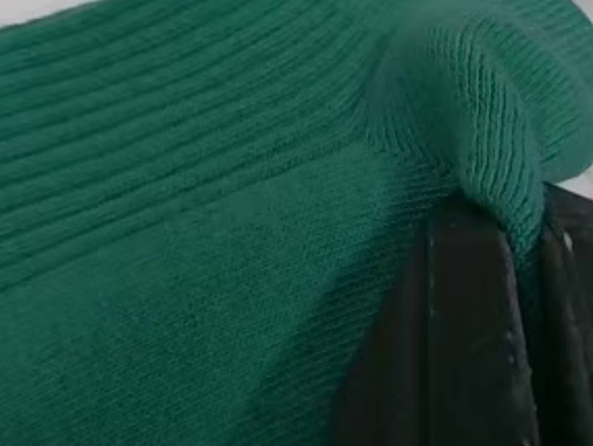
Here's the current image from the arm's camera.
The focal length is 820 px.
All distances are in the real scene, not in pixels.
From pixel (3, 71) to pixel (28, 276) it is 3 cm.
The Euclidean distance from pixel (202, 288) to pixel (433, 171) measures 3 cm.
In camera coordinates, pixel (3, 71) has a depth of 11 cm.
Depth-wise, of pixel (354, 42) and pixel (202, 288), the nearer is pixel (202, 288).
